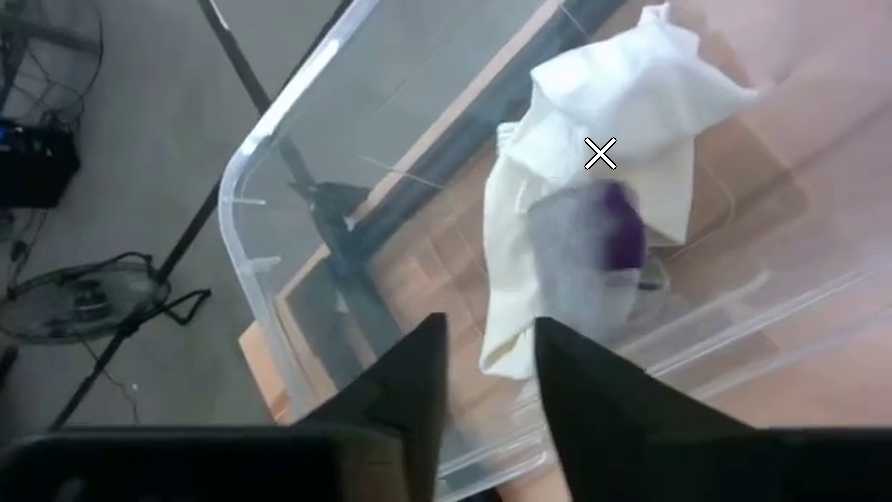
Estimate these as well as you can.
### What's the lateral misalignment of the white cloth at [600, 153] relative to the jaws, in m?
Measured left/right from the fingertips, the white cloth at [600, 153] sits 0.063 m right.

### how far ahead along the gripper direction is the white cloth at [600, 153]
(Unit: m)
The approach-axis offset between the TCP and the white cloth at [600, 153] is 0.127 m.

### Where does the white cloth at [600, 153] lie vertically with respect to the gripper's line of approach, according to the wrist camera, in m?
In the wrist camera image, the vertical offset of the white cloth at [600, 153] from the gripper's pointing line is 0.027 m up.

